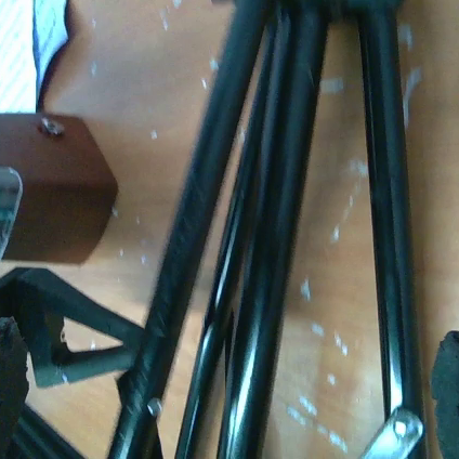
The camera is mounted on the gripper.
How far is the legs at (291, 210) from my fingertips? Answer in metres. 0.07 metres
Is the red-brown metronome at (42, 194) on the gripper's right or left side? left
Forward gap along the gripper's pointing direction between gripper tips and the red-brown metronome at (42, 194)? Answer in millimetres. 182 millimetres
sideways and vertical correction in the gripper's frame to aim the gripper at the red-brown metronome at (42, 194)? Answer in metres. left: 0.13 metres; down: 0.06 metres
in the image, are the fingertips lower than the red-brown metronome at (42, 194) yes
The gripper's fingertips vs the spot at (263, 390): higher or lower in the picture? higher
